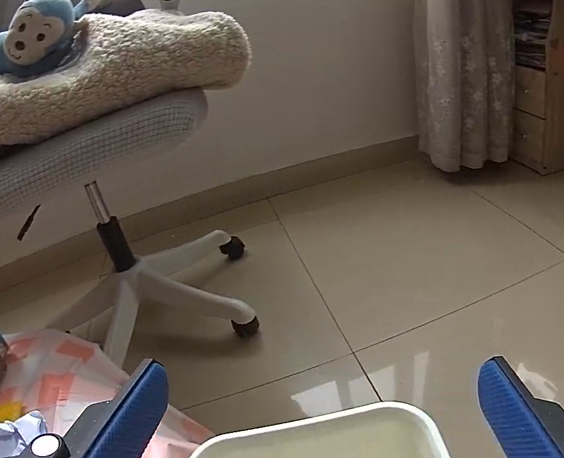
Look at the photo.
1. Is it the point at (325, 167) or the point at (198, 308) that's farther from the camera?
The point at (325, 167)
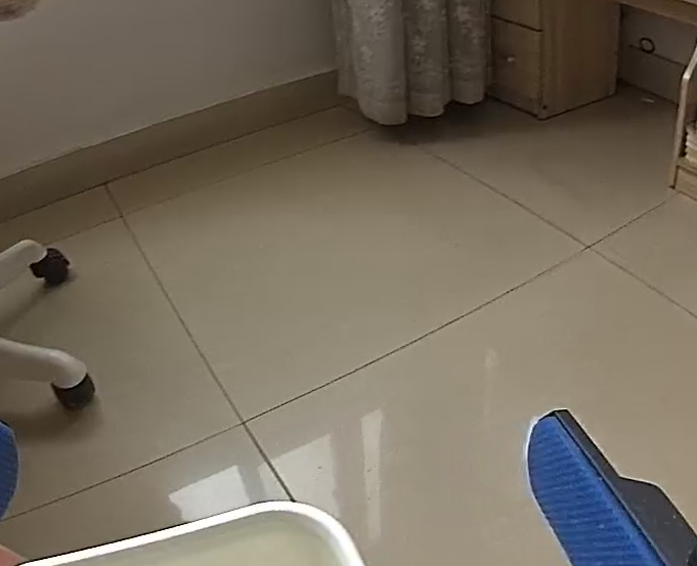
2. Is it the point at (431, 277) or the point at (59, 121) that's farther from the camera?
The point at (59, 121)
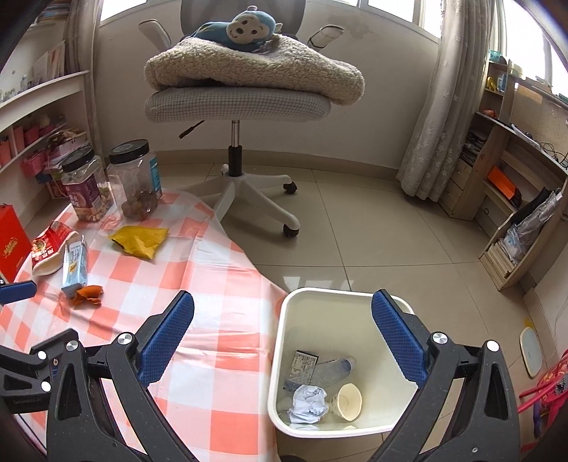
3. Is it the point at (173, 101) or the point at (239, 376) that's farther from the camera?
The point at (173, 101)
